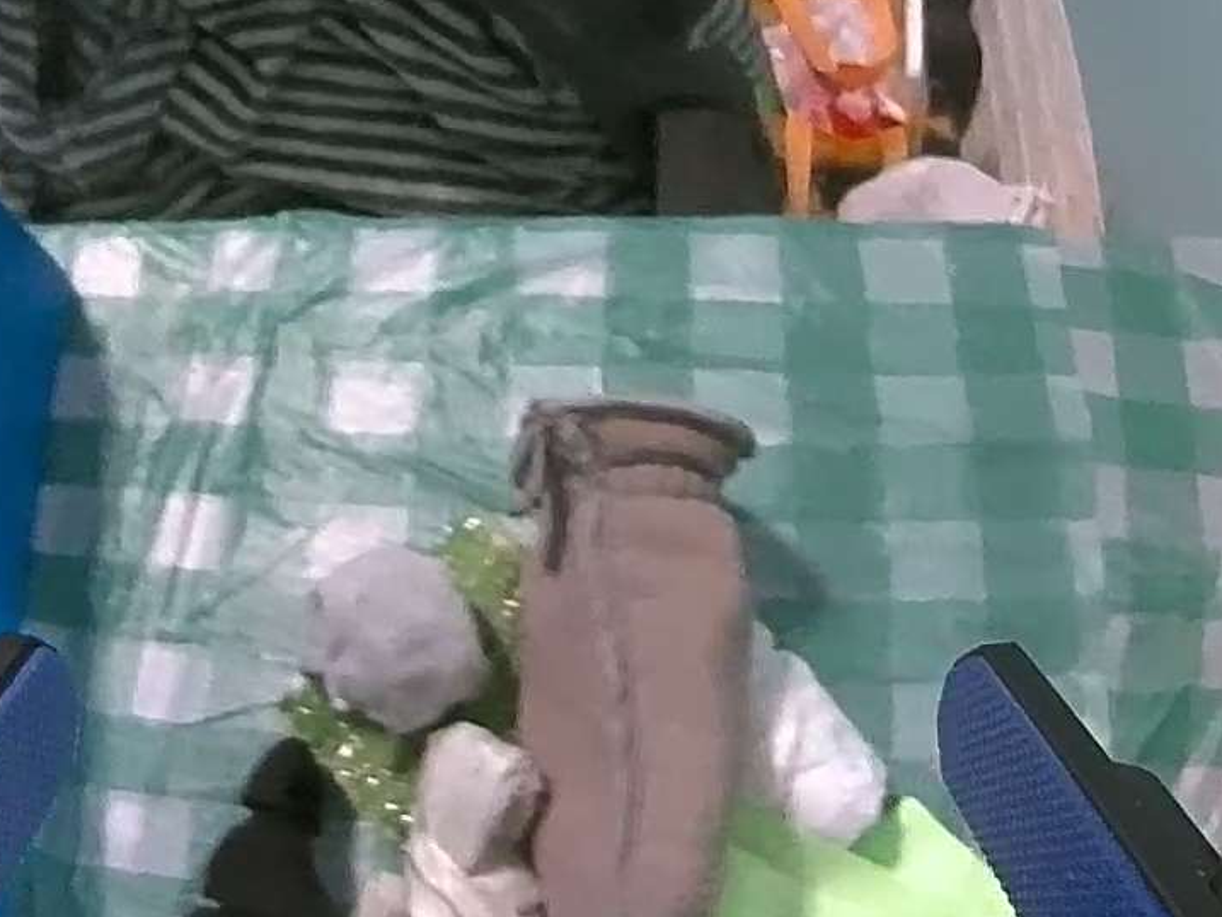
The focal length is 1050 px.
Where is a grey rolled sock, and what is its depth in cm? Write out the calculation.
Pixel: (386, 638)
Edge pixels: (346, 559), (434, 727)
Span in pixels = √((434 - 346)² + (727 - 559)²) = 190 px
Real span ≈ 6.0 cm
Distance = focal length · real span / span in pixels = 1050 · 6.0 / 190 = 33.2 cm
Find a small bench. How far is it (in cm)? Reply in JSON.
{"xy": [1059, 449], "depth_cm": 36.1}
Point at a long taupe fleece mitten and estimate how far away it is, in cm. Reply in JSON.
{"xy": [634, 720], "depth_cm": 26.3}
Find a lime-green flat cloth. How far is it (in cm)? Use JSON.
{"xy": [856, 900], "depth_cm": 28.7}
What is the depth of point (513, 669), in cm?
34.2
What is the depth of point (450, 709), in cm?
33.0
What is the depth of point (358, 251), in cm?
43.9
